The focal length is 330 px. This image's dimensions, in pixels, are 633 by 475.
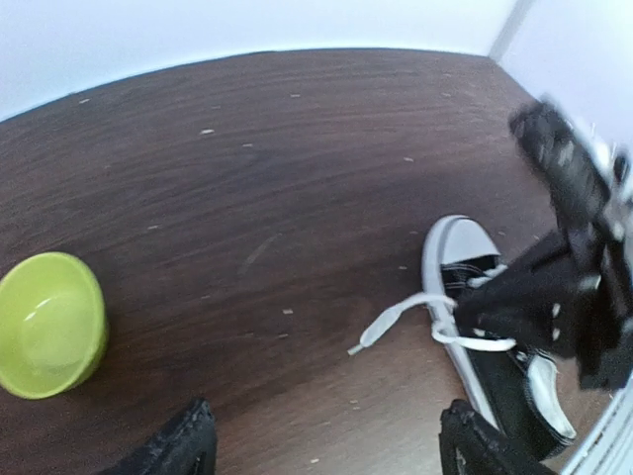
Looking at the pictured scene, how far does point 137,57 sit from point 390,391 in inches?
21.81

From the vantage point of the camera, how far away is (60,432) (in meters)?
0.182

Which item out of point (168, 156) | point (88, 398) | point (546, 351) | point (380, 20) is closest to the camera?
point (546, 351)

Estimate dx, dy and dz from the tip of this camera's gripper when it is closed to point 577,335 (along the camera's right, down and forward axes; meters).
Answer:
(0.128, -0.008, 0.040)

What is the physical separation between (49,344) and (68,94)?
397 mm

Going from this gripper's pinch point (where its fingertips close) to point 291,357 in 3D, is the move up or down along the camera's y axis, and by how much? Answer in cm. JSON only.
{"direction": "down", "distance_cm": 3.7}

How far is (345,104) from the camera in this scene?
1.456 ft

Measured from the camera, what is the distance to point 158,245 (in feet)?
0.933

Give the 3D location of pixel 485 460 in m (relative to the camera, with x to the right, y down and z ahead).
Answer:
(0.039, 0.051, 0.063)

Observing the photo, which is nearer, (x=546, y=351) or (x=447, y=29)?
(x=546, y=351)

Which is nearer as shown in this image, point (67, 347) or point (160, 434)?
point (160, 434)

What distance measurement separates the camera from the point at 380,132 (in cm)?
42.7

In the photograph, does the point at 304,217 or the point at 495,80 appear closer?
the point at 304,217

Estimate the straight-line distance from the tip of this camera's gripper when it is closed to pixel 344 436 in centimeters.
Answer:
17.4

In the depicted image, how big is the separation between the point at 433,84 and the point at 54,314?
64.2 cm

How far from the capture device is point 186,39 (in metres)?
0.416

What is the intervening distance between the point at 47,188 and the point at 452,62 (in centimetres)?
76.2

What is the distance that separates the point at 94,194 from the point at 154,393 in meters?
0.218

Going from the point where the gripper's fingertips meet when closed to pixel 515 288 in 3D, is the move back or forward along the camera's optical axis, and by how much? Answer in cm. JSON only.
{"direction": "forward", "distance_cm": 6.6}

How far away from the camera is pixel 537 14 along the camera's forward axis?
56.9cm

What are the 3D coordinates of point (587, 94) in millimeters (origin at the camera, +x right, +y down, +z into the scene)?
(612, -357, 555)

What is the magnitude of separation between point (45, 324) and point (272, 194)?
254 mm

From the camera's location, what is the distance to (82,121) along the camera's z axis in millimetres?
342

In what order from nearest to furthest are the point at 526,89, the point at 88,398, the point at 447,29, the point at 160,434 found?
the point at 160,434, the point at 88,398, the point at 447,29, the point at 526,89

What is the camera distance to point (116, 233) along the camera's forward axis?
0.280 metres

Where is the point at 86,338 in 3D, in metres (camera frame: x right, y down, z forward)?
(-0.194, 0.074, 0.217)

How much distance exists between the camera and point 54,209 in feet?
0.905
